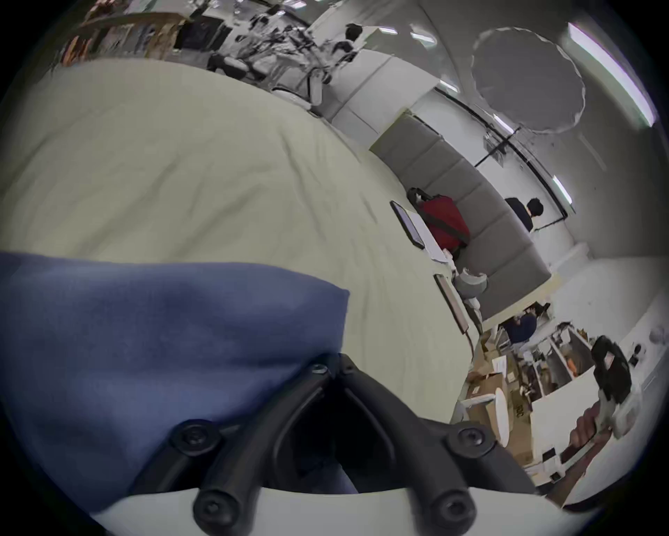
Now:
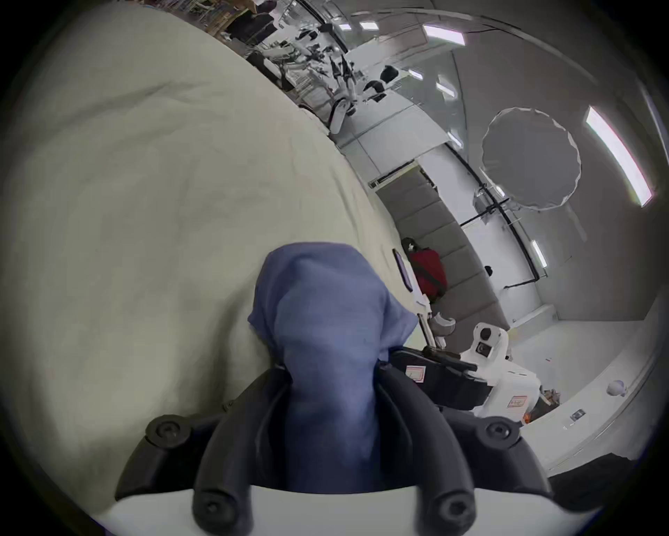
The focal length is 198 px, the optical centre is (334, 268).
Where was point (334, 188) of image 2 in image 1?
[272, 143]
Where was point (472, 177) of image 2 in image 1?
[477, 121]
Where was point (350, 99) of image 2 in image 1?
[321, 67]
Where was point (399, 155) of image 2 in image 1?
[390, 109]
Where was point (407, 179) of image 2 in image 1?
[401, 126]
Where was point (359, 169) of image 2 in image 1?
[351, 134]
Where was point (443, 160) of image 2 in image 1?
[442, 108]
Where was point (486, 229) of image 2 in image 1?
[504, 172]
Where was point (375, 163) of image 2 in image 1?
[369, 123]
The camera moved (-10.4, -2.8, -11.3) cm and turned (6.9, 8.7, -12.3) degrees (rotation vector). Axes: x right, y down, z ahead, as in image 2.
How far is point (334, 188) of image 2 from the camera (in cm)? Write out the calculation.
Same point in image 1: (272, 143)
Lens distortion: too large to triangulate
Estimated depth ≈ 40.7 cm
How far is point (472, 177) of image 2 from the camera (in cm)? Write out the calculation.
Same point in image 1: (477, 121)
Lens distortion: too large to triangulate
Estimated depth ≈ 549.9 cm
